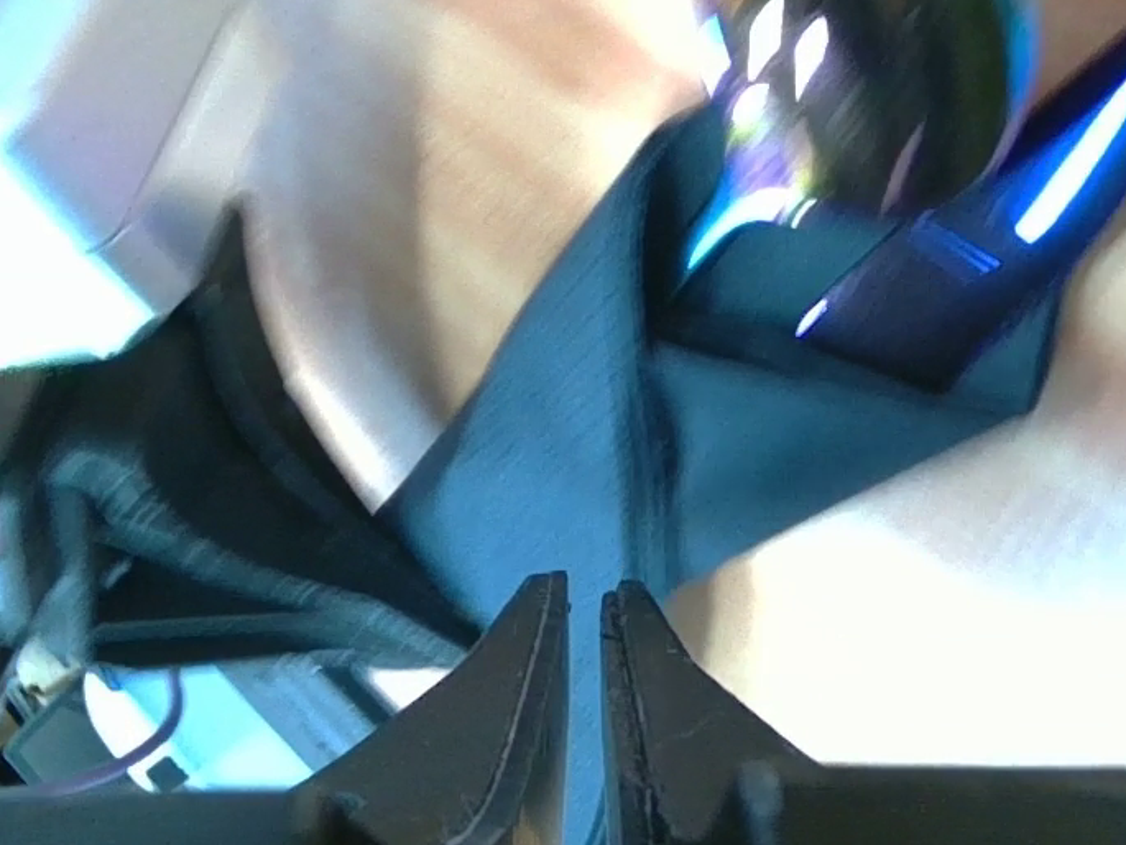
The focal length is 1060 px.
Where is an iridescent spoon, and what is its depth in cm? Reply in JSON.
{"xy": [872, 27], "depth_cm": 9.5}
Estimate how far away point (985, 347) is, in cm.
11.5
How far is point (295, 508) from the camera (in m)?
0.19
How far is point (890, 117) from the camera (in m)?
0.10
